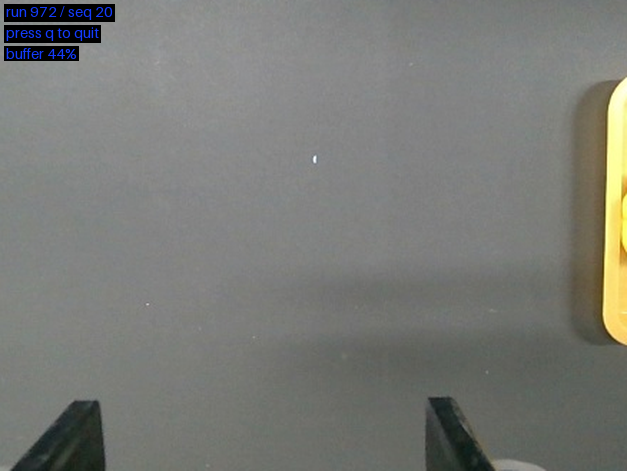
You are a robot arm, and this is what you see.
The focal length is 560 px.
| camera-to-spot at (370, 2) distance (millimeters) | 510 |
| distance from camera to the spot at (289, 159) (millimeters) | 530 |
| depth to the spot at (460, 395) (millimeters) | 576 |
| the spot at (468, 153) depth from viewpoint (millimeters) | 536 |
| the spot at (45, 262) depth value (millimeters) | 537 |
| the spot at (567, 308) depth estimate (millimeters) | 566 |
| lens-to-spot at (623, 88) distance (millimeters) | 503 |
